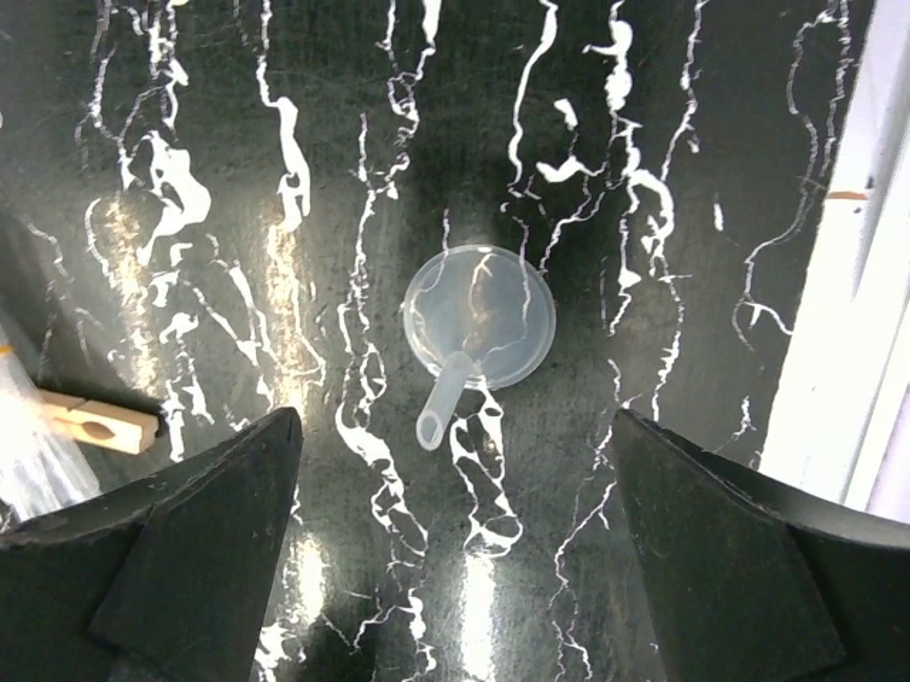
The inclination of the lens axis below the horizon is 69 deg.
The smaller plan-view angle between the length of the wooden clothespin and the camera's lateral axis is 9 deg.
